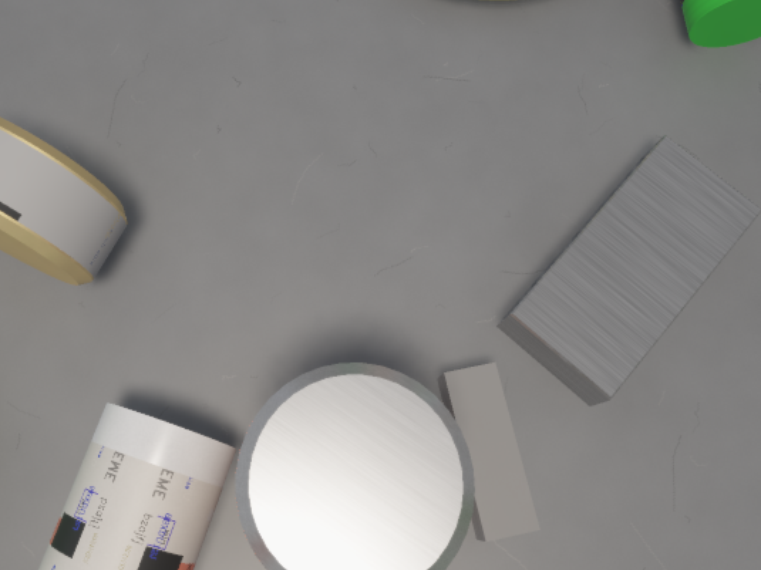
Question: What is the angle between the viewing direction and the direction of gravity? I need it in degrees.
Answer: Roughly 15°

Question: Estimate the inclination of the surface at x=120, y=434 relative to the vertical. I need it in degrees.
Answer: Roughly 61°

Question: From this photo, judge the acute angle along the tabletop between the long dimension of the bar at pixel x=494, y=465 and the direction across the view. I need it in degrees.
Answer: Roughly 77°

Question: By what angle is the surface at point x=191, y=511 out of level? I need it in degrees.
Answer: Roughly 51°

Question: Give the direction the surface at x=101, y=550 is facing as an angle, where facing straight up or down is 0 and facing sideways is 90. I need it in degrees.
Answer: Roughly 6°

